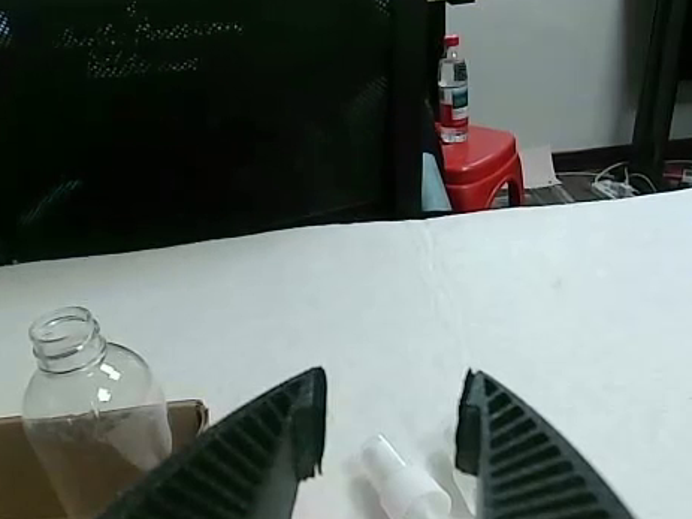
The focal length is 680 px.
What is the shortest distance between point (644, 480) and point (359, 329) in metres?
0.16

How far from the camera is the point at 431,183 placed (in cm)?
70.7

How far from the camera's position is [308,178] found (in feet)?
1.97

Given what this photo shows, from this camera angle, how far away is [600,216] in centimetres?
45.0

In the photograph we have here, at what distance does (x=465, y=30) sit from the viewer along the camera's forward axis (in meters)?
1.59

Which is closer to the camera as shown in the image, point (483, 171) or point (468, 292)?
point (468, 292)

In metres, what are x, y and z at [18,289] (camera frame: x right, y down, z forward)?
(-0.217, 0.020, 0.450)

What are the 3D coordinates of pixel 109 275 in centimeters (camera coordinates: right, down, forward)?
(-15.7, 1.1, 45.2)

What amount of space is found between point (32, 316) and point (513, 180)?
112.3cm

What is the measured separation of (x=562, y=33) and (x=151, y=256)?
140.3 centimetres

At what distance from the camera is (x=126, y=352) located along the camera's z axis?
21.9cm

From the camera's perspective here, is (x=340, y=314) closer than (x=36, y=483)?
No

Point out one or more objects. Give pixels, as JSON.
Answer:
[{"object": "black mesh chair", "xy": [174, 93]}]

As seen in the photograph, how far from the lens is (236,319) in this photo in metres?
0.39

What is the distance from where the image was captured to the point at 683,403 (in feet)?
0.98

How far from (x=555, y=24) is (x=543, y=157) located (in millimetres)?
316

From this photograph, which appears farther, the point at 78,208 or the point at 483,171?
the point at 483,171

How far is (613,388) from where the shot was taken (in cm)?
31.1
